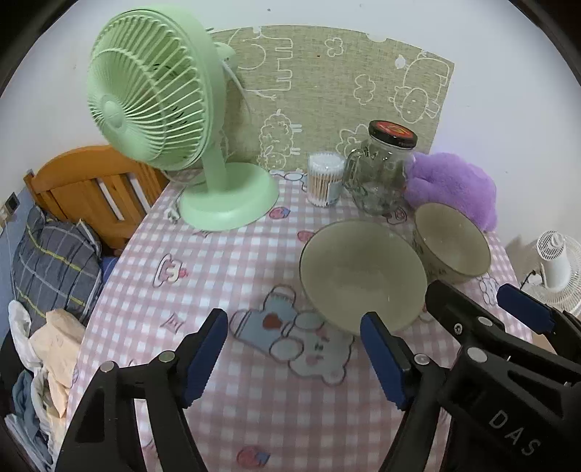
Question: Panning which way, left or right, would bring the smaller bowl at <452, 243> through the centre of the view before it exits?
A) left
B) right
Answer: B)

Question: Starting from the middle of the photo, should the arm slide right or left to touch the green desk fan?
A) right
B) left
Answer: B)

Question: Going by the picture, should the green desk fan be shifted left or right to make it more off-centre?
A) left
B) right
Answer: A)

